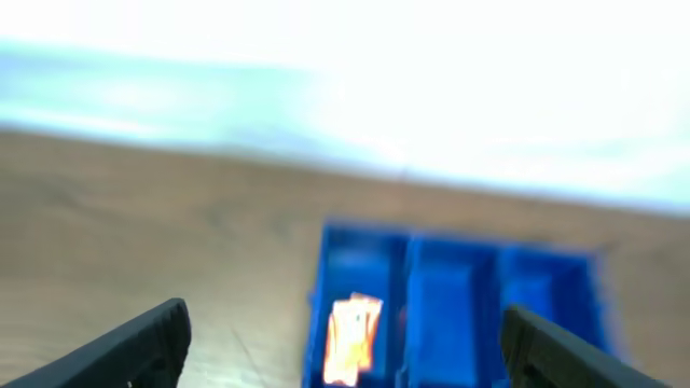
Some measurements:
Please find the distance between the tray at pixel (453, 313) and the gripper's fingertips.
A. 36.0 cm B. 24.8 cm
A
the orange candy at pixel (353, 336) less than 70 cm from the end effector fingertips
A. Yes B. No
A
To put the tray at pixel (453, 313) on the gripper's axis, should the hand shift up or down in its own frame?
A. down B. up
A
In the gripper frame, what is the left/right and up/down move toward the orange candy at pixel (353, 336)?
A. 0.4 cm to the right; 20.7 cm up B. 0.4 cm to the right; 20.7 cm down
B
